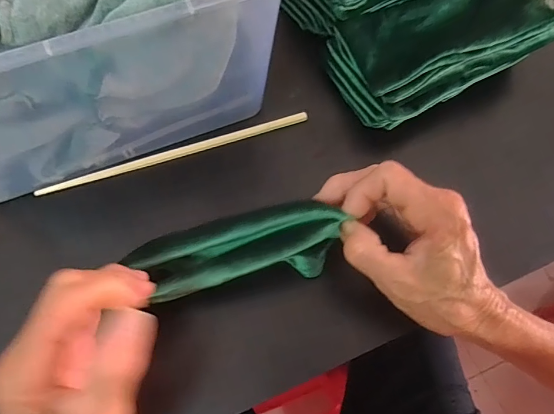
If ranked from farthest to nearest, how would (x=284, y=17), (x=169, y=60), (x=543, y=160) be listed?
(x=284, y=17)
(x=543, y=160)
(x=169, y=60)

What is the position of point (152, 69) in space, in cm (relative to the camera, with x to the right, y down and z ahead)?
(-8.2, -9.1, 25.8)

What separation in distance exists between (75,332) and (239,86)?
21.7cm

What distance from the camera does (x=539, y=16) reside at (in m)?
0.319

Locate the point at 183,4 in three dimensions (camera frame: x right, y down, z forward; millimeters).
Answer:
(-50, -109, 210)

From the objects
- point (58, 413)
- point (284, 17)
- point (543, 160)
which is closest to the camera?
point (58, 413)

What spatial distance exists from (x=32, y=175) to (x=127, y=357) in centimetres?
19.9

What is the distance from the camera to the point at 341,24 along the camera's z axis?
0.349 m

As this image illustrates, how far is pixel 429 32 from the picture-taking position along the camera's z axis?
34.3 cm

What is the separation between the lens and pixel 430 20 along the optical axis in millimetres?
354

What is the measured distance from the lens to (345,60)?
0.344 metres

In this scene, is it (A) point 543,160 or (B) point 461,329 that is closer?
(B) point 461,329

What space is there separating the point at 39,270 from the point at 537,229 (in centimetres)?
43.1

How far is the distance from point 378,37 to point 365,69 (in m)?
0.049

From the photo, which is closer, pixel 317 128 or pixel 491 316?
pixel 491 316

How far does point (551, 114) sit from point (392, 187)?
23.5cm

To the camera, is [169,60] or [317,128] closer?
[169,60]

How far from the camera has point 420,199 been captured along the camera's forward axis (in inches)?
8.90

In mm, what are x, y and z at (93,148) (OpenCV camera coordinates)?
(-142, -46, 302)

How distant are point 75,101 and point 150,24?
0.088 m

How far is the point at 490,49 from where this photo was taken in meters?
0.319

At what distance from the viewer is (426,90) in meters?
0.321

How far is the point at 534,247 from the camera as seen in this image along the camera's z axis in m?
0.317
